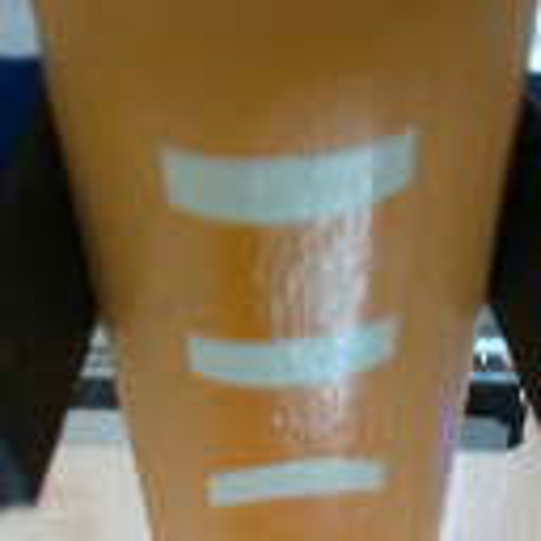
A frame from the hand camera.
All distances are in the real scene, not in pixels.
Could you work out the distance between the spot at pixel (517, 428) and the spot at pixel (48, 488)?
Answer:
266 mm
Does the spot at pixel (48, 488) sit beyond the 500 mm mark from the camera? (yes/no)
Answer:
No
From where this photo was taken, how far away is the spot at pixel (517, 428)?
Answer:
265 mm
